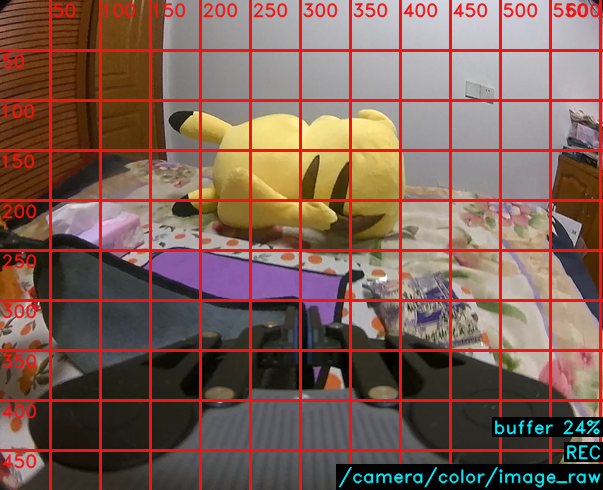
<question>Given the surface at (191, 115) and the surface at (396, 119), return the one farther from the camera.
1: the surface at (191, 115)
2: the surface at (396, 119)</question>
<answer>2: the surface at (396, 119)</answer>
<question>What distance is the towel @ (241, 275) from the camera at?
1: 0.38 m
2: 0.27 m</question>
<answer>1: 0.38 m</answer>
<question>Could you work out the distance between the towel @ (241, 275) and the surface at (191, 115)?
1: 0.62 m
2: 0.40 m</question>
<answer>2: 0.40 m</answer>
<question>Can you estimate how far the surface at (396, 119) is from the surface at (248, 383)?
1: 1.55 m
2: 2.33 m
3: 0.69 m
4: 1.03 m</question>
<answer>1: 1.55 m</answer>
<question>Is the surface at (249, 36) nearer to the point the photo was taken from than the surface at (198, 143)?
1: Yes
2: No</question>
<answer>1: Yes</answer>
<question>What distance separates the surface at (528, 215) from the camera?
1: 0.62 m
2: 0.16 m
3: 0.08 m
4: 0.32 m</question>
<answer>1: 0.62 m</answer>
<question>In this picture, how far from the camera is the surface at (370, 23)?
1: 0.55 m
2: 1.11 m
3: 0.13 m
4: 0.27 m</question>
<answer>2: 1.11 m</answer>
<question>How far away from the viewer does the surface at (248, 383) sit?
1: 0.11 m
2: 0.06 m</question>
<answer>2: 0.06 m</answer>
